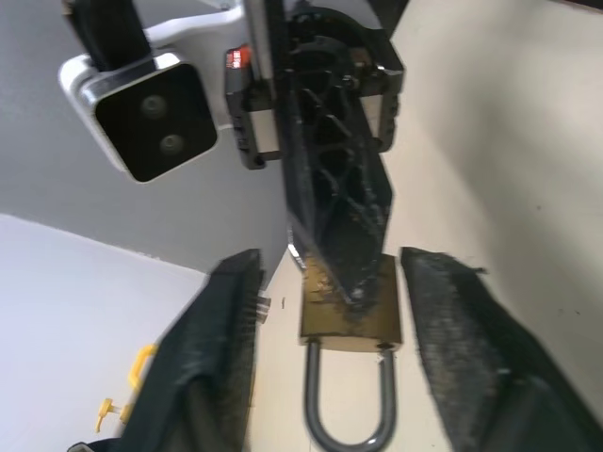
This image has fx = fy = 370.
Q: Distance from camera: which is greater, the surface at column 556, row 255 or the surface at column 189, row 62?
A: The surface at column 556, row 255.
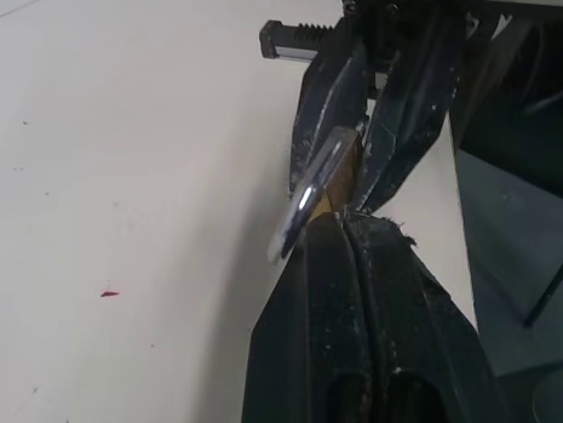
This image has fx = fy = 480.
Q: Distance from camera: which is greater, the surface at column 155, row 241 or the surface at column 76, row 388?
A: The surface at column 155, row 241.
